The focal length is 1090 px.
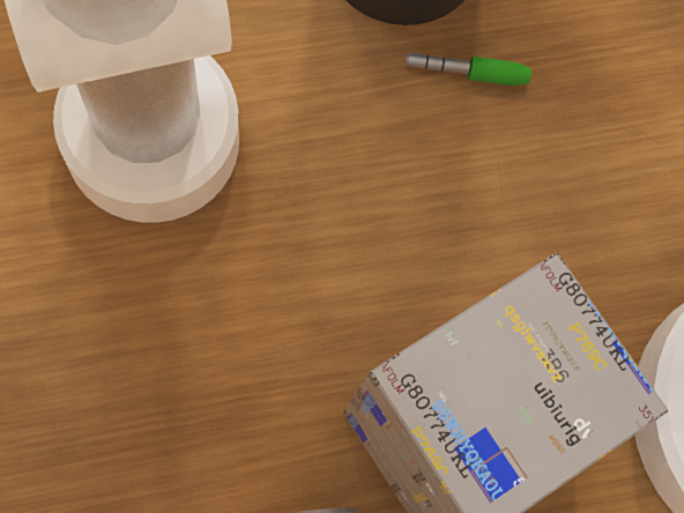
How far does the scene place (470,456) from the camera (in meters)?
0.35

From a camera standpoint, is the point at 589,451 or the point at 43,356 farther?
the point at 43,356

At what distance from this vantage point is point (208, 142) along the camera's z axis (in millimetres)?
454

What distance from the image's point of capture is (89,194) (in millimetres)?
466

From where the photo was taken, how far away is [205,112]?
457 millimetres

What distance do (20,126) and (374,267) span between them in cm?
17.0

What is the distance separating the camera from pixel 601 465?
0.47 metres

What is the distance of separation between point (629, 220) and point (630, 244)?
0.01 metres

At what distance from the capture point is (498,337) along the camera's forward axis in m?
0.36

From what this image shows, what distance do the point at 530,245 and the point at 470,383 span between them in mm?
146

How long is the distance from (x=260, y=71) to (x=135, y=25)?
20.2 centimetres

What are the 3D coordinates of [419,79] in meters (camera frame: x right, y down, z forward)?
(0.036, -0.082, 0.507)

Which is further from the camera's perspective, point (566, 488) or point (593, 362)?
point (566, 488)

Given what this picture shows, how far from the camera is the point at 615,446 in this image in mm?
357

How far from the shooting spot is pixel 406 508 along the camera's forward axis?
1.481ft

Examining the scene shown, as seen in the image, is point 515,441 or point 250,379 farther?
point 250,379

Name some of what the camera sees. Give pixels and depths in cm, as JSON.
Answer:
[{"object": "box", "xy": [502, 404], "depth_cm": 35.7}, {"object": "plug", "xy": [475, 68], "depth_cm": 49.9}]

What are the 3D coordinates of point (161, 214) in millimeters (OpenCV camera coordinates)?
(-77, -18, 465)
